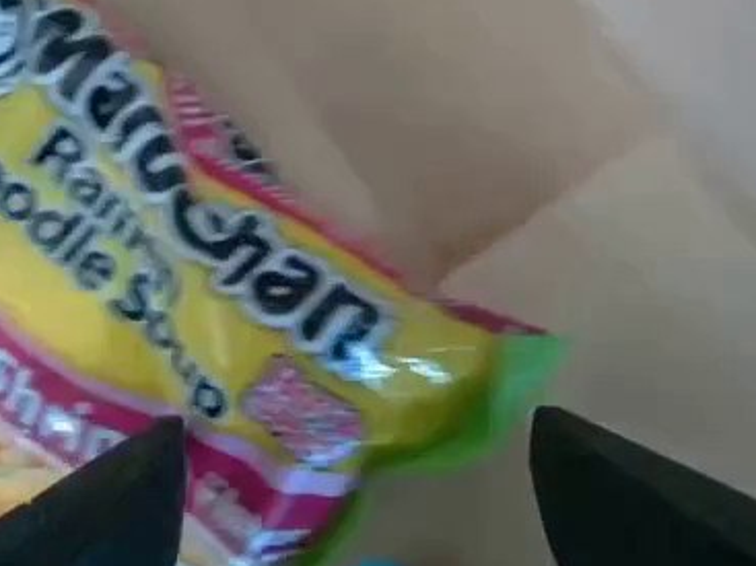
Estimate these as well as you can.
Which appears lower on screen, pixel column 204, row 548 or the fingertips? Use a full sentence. Pixel column 204, row 548 is lower in the 2D image.
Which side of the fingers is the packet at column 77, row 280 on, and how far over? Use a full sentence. The side-to-side move that centers the gripper on the packet at column 77, row 280 is 0.046 metres left.
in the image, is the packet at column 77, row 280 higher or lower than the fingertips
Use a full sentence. The packet at column 77, row 280 is higher in the image.
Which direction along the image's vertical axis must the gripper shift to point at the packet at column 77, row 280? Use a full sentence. As shown by the wrist cam, the gripper reaches the packet at column 77, row 280 in aim by moving up.
